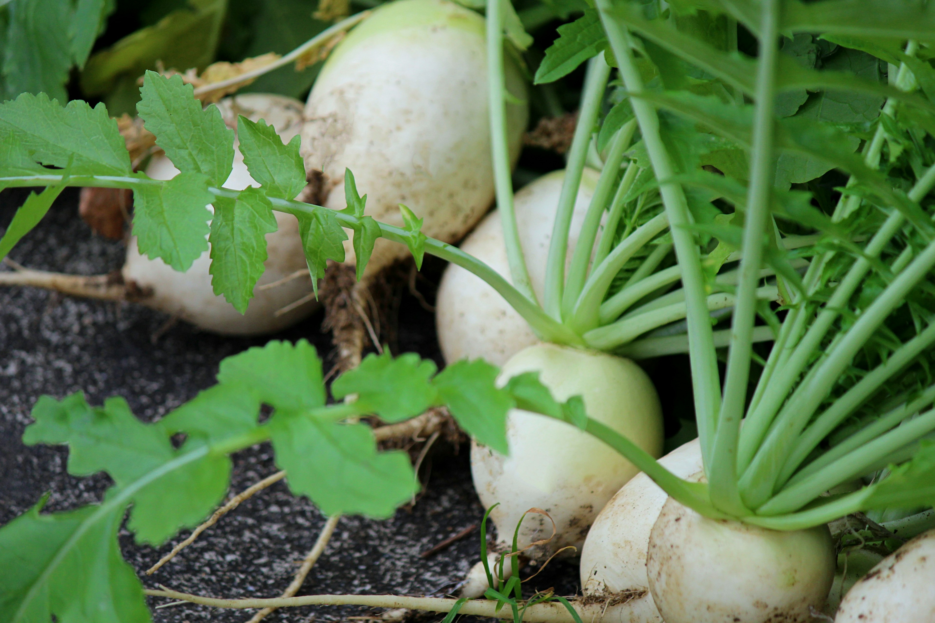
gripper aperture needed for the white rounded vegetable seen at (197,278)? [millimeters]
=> 109 mm
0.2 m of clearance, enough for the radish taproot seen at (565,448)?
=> Yes
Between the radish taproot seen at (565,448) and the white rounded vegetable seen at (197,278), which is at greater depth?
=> The white rounded vegetable
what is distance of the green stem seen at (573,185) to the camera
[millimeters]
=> 406 mm
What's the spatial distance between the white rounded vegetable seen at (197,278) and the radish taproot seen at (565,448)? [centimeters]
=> 19.6 cm
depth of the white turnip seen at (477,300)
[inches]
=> 17.7 in
